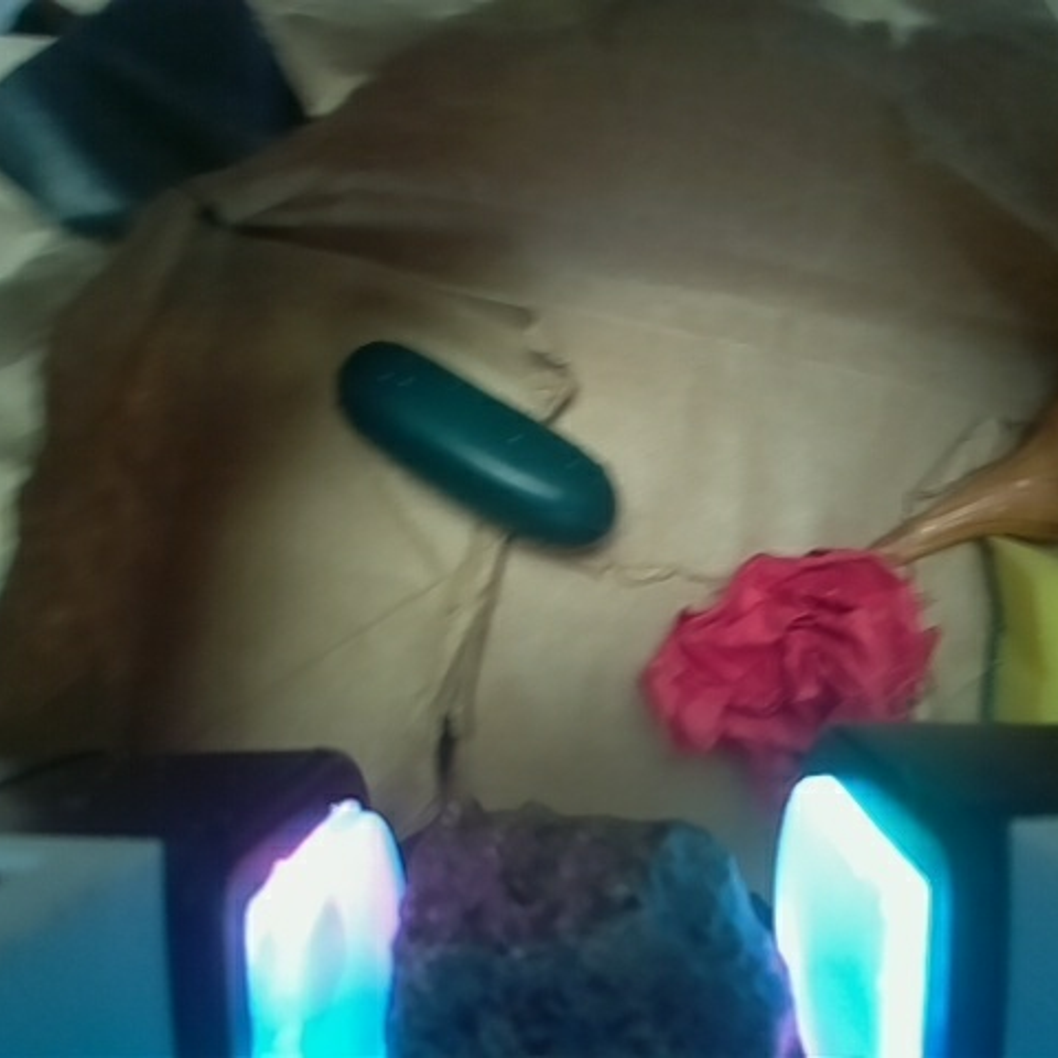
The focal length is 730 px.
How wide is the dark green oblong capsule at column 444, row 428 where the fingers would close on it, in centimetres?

approx. 2.5 cm

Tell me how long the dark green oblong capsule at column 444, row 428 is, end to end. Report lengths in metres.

approx. 0.071 m

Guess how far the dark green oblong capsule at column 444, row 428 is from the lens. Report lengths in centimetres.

approx. 16.3 cm

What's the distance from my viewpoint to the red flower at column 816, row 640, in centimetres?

approx. 14.6 cm

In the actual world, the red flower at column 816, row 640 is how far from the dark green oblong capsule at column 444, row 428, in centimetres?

approx. 9.1 cm

